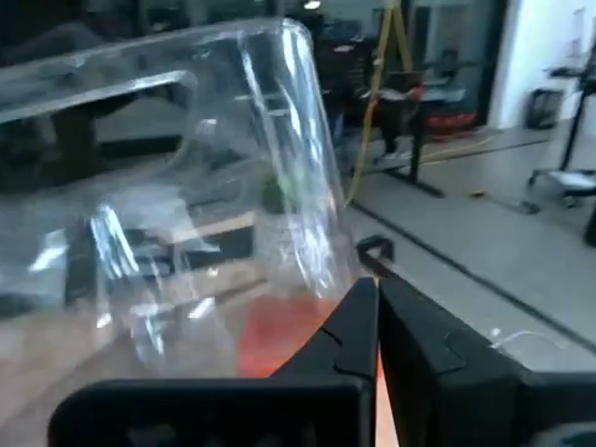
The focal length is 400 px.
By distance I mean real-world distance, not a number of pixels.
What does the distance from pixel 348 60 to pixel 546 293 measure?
6.332 ft

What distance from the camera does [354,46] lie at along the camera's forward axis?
2.640m

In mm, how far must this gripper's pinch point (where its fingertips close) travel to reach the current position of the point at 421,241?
2873

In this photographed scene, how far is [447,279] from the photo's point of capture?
2.390 meters

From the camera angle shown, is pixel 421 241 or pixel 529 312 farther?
pixel 421 241

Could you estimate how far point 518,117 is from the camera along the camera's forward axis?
5218 millimetres

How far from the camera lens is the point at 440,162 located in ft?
15.017

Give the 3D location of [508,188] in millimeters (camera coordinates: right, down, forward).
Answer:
(2084, -351, 3782)

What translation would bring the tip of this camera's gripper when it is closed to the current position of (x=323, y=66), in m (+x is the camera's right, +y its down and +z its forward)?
(0.149, -1.040, 2.509)

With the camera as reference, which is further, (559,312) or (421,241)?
(421,241)

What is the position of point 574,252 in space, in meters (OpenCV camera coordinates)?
(1.938, 0.205, 2.622)

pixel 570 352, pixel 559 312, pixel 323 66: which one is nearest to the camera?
pixel 570 352

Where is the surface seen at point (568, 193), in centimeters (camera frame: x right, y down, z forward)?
(243.2, -27.5, 337.4)

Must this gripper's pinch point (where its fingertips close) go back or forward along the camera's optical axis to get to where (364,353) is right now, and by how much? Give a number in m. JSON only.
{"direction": "back", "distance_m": 0.044}

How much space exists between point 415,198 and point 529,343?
1945mm

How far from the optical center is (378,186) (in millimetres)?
3878

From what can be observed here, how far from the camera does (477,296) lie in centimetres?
223.1

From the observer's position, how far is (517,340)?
1.885 m

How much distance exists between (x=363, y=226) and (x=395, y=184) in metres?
1.039

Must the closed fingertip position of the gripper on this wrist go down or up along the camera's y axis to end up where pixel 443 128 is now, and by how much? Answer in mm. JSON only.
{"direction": "up", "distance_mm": 1305}

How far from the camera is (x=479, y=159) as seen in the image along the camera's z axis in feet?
15.259

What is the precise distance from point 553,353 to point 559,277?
76.6cm

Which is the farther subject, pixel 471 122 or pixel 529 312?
pixel 471 122

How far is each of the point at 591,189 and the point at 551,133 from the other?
2434 millimetres

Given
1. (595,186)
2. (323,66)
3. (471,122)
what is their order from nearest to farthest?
(323,66) → (595,186) → (471,122)

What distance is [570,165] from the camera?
386.0 cm

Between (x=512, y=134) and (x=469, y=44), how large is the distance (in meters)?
1.595
